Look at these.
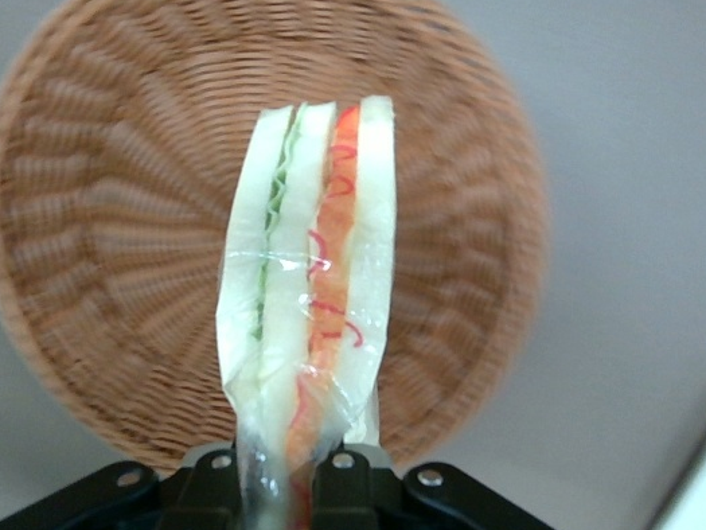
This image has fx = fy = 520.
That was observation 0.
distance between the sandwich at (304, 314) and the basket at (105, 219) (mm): 212
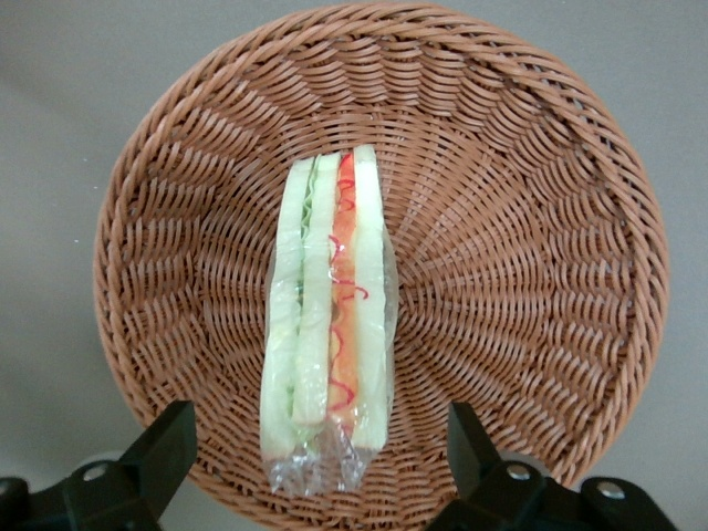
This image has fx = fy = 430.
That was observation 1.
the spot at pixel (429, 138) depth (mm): 241
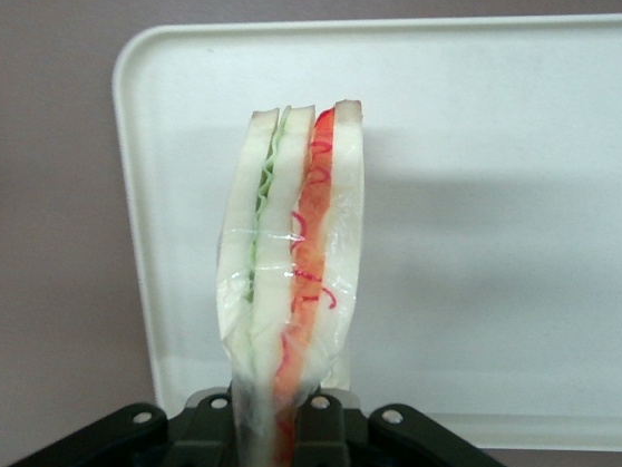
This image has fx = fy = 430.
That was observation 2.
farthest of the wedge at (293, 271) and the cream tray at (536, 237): cream tray
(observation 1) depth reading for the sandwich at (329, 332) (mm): 171
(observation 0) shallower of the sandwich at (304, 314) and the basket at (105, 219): sandwich
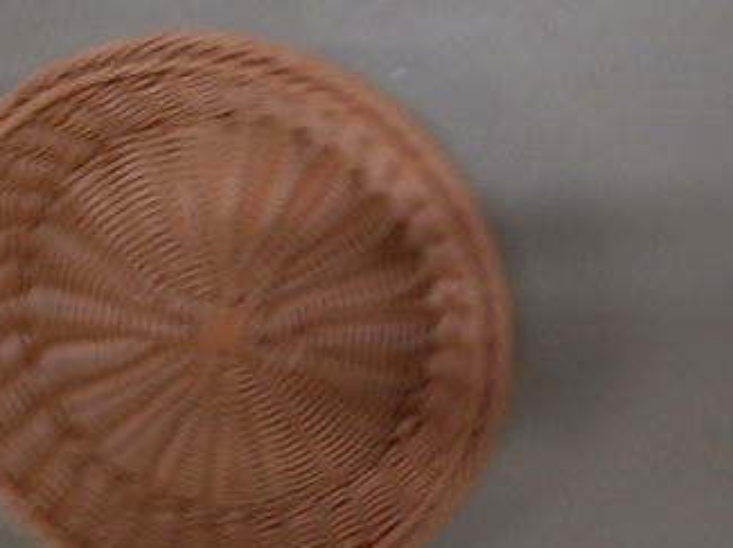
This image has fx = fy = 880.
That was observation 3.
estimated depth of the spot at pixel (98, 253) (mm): 473
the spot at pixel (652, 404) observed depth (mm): 474
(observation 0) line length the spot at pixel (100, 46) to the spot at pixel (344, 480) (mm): 247
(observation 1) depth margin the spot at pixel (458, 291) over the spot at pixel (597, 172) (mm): 58
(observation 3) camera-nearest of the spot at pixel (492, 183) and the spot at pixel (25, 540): spot at pixel (492, 183)
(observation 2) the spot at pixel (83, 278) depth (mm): 289
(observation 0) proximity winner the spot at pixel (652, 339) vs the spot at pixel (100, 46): spot at pixel (100, 46)
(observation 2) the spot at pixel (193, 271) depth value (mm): 278
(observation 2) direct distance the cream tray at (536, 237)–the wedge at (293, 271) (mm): 181
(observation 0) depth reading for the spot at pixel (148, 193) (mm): 305
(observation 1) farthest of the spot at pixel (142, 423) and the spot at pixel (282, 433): spot at pixel (142, 423)
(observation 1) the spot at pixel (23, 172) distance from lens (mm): 272
